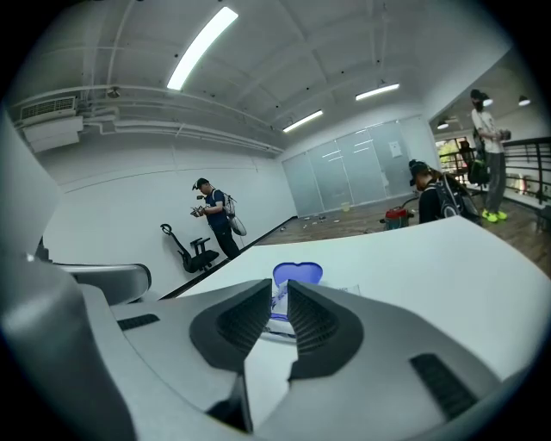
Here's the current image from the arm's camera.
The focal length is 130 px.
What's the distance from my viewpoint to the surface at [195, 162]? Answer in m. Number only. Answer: 2.39
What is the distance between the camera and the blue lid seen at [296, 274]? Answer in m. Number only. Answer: 0.26
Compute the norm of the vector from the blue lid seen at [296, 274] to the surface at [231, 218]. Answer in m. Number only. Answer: 2.00
